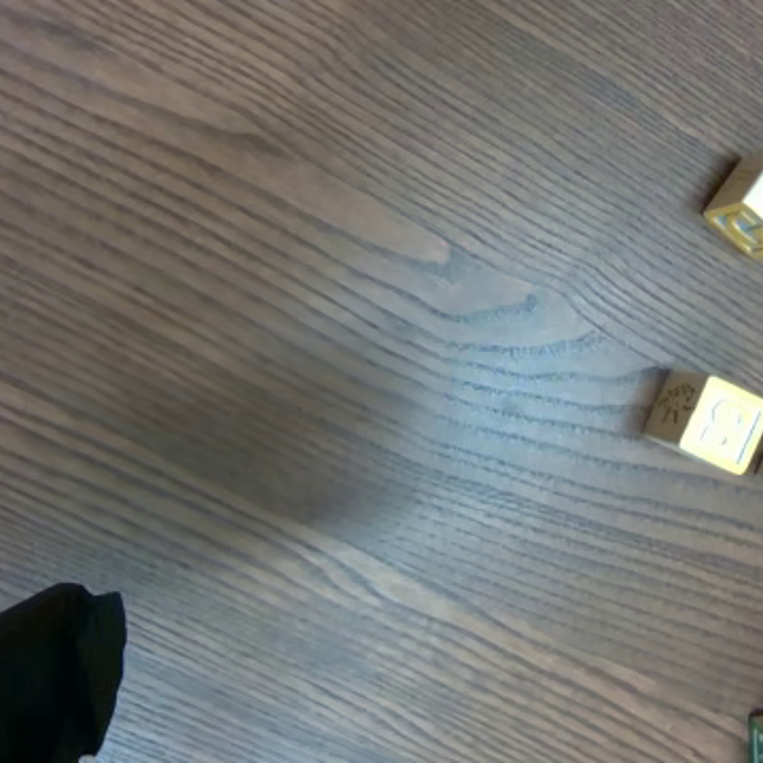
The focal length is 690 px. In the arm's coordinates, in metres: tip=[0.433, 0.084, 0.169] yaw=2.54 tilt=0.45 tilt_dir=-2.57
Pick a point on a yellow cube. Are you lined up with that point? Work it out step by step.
Yellow cube: pixel (711, 416)
Going straight down, the gripper lands at: (352, 450)
Gap right in the image: about 0.132 m
Gap up in the image: about 0.016 m
Image right, in the arm's axes = (cos(yaw), sin(yaw)) = (cos(2.54), sin(2.54)) = (-0.824, 0.566)
Image up, in the arm's axes = (-sin(yaw), cos(yaw)) = (-0.566, -0.824)
Move = gap right * image right + gap up * image up = 0.132 * (-0.824, 0.566) + 0.016 * (-0.566, -0.824) = (-0.118, 0.062) m
Goal = tip + move = (0.433, 0.084) + (-0.118, 0.062) = (0.315, 0.146) m
Length of the move = sqrt((-0.118)^2 + 0.062^2) = 0.133 m
Lined up (within 0.02 m)? 0.133 >= 0.02, so no
